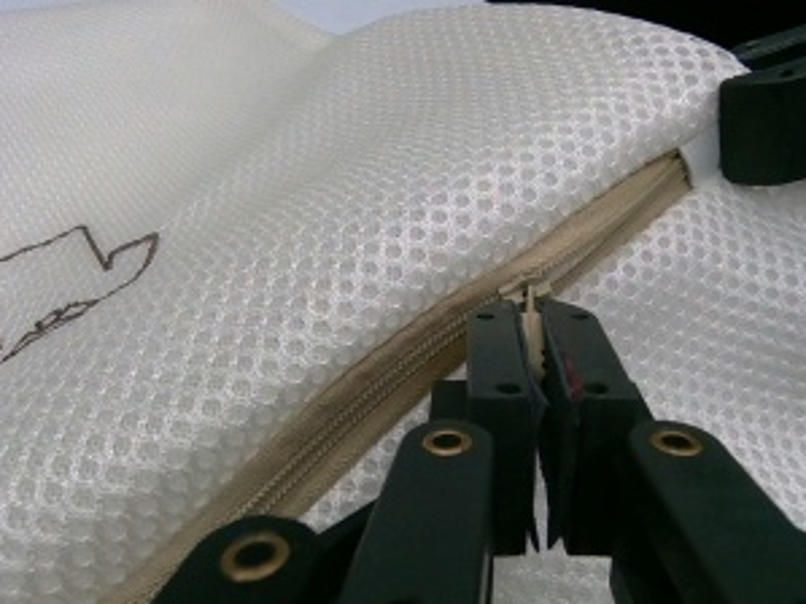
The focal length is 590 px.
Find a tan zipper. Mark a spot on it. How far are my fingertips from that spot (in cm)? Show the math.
Where the fingertips would meet: pixel (519, 362), depth ≈ 11.4 cm
Tan zipper: pixel (324, 438), depth ≈ 12.2 cm
Ahead = object depth - fingertip depth = 12.2 - 11.4 = 0.8 cm
Right of the fingertips ≈ -4.0 cm
Down from the fingertips ≈ 1.6 cm
Total distance = sqrt(ahead^2 + right^2 + down^2) = sqrt(0.8^2 + (-4.0)^2 + 1.6^2) = 4.4 cm
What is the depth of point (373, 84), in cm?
18.7
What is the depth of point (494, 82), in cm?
16.1
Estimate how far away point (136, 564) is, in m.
0.113
